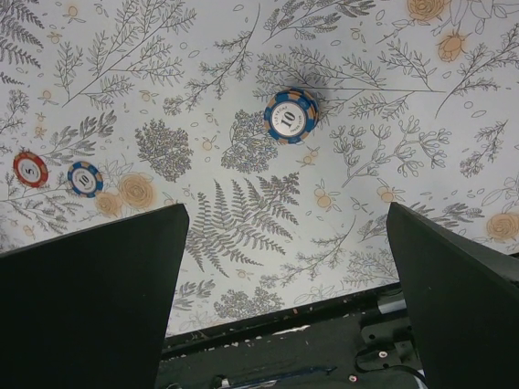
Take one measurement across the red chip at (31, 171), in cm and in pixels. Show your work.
Real size ≈ 4.0 cm
Edge pixels: (19, 153), (41, 186)
Size in the image = sqrt((41 - 19)^2 + (186 - 153)^2) = 40 px
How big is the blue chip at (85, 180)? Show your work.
Real size ≈ 3.8 cm
Edge pixels: (71, 166), (97, 192)
Size in the image = sqrt((97 - 71)^2 + (192 - 166)^2) = 37 px
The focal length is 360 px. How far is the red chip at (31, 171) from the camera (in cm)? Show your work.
Distance from the camera = focal length * real size / size in the image = 360 * 4.0 / 40 = 36.0 cm
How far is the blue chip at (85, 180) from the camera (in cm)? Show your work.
Distance from the camera = focal length * real size / size in the image = 360 * 3.8 / 37 = 37.0 cm
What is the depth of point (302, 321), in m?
0.389
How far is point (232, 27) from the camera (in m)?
0.300
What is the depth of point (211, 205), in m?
0.360
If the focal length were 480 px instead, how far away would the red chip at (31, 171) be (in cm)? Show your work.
Distance from the camera = focal length * real size / size in the image = 480 * 4.0 / 40 = 48.0 cm
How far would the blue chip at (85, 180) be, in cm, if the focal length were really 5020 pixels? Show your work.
Distance from the camera = focal length * real size / size in the image = 5020 * 3.8 / 37 = 515.6 cm
